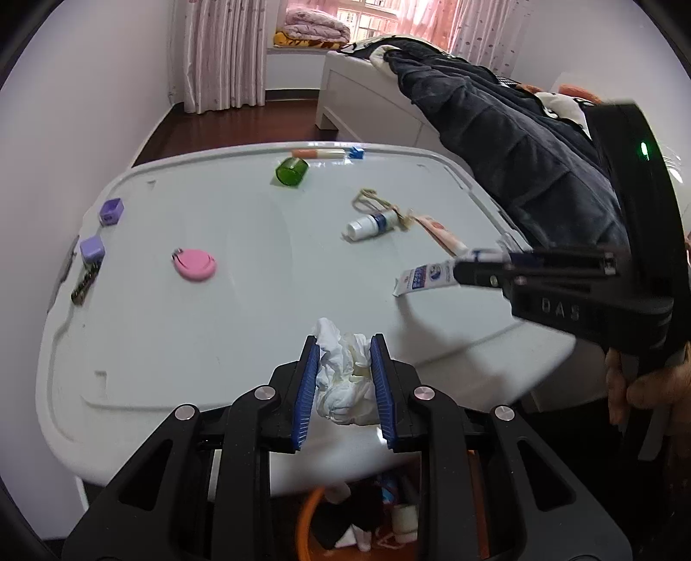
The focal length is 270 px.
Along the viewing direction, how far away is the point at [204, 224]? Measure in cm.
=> 27.1
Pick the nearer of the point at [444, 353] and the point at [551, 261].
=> point at [551, 261]
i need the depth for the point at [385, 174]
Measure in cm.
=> 39.6
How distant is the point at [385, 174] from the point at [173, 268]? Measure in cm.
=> 33.1
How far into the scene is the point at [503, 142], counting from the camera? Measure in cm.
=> 38.5
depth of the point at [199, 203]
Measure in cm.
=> 29.1
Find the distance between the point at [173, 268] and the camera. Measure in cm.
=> 22.8
